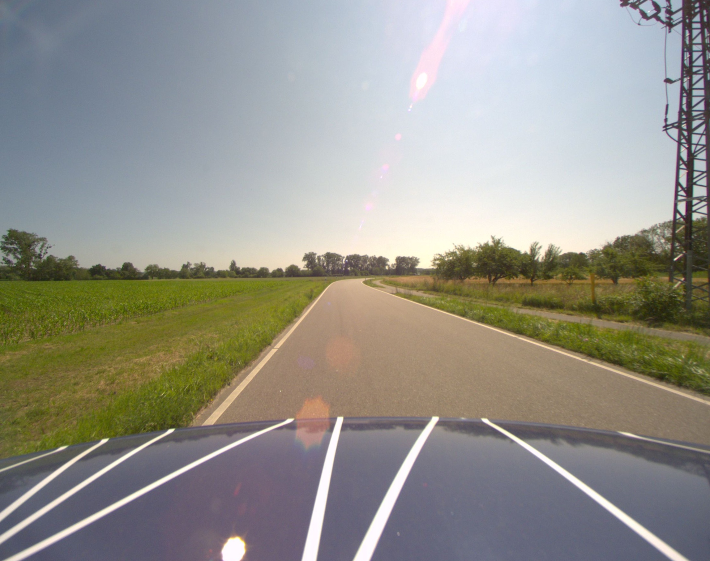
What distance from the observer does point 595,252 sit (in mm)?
34301

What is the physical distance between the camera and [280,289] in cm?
4094

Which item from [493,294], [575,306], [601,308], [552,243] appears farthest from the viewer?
[552,243]

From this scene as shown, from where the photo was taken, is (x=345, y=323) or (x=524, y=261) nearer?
(x=345, y=323)

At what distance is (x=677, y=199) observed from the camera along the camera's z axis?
10660 mm

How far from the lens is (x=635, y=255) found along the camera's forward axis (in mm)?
31765

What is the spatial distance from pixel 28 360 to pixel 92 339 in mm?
2566

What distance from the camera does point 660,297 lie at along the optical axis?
36.1 ft

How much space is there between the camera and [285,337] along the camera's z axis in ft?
25.4

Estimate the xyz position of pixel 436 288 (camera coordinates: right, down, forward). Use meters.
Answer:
(7.52, 0.67, 26.59)

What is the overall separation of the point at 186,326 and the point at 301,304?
543 centimetres

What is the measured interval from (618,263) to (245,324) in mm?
37521

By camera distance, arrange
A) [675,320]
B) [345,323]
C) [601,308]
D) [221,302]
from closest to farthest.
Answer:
[345,323], [675,320], [601,308], [221,302]

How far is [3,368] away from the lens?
6917 mm

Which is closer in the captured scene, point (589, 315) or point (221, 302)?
point (589, 315)

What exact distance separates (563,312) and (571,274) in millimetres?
24425

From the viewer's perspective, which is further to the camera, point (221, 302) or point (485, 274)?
point (485, 274)

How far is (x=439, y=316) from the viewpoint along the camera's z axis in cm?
1135

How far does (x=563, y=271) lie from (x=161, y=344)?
3948cm

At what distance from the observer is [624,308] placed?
468 inches

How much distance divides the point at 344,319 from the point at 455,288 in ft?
49.7

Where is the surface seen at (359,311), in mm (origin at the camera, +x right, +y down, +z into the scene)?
(181, 1372, 12448)

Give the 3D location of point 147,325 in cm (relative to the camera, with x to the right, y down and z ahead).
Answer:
(-995, 214, 1298)
